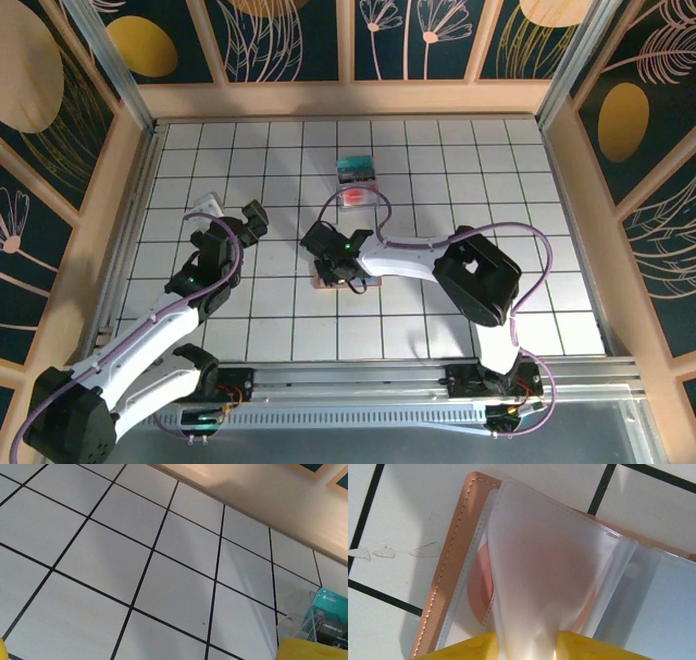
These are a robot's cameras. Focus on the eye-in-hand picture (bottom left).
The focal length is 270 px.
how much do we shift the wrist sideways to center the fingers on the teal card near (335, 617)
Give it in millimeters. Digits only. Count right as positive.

+246

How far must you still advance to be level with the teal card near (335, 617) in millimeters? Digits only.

200

